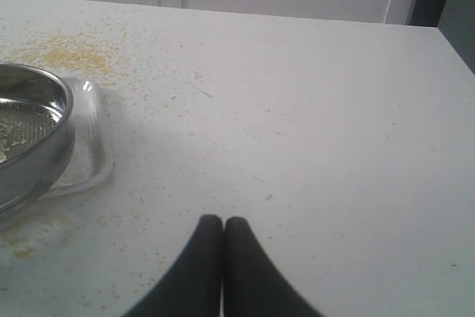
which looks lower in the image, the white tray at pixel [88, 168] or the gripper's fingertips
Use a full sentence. The gripper's fingertips are lower in the image.
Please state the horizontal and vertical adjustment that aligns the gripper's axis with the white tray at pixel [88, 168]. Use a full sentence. The sideways and vertical offset from the gripper's axis to the white tray at pixel [88, 168] is 11.9 centimeters to the left and 8.9 centimeters down.
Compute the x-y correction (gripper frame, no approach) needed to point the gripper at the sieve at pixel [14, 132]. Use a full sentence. The sideways and vertical offset from the gripper's axis to the sieve at pixel [14, 132] is 19.6 centimeters to the left and 6.7 centimeters down.
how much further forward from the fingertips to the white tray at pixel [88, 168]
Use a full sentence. In the pointing direction, the distance still to close between the jaws and the white tray at pixel [88, 168] is 24.3 centimeters.
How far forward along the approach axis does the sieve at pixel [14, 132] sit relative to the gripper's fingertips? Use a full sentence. Ignoring sideways offset, the sieve at pixel [14, 132] is ahead of the fingertips along the gripper's pointing direction by 27.6 centimeters.
